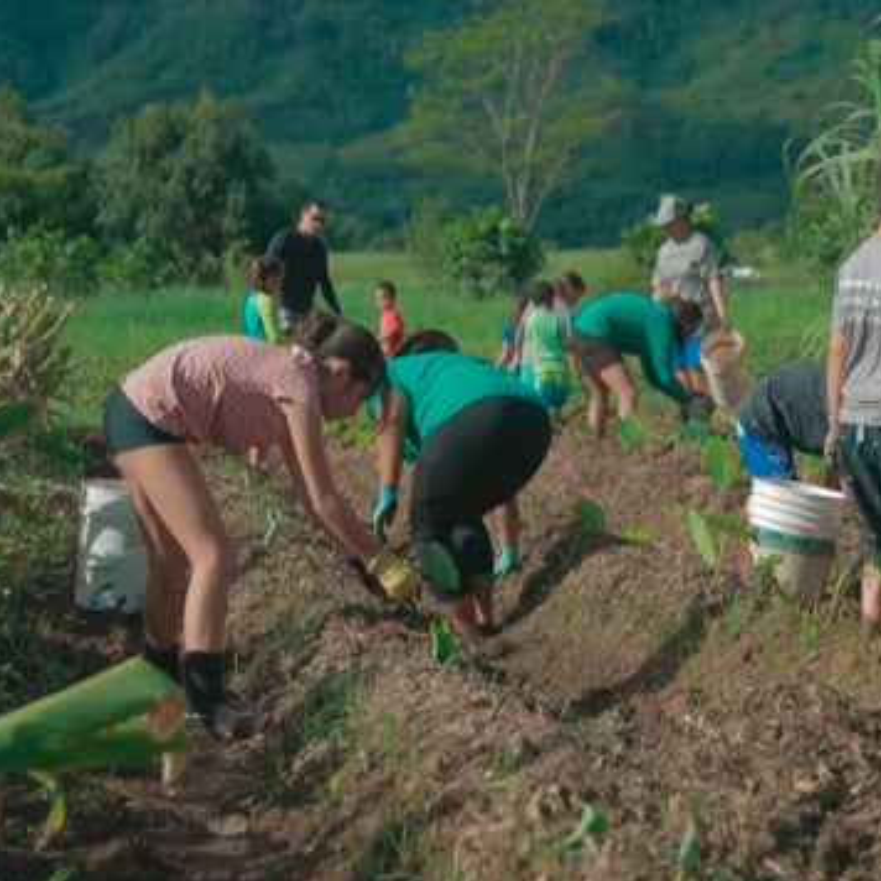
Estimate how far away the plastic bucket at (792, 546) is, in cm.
642.2
